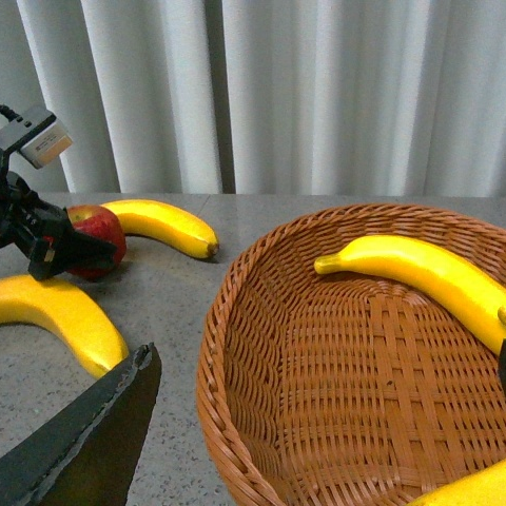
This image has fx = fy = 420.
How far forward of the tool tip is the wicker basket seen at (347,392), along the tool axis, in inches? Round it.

5 in

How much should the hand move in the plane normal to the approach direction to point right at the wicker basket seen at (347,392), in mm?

Right by 34 mm, then down by 144 mm

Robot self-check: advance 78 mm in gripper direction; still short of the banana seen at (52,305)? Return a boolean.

True

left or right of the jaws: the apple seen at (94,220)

Left

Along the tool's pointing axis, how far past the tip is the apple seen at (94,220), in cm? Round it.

28 cm

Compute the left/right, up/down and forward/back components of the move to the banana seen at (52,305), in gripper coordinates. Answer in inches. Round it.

Left by 7 in, then down by 5 in, then forward by 7 in

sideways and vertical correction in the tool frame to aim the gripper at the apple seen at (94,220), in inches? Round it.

Left by 7 in, then down by 4 in

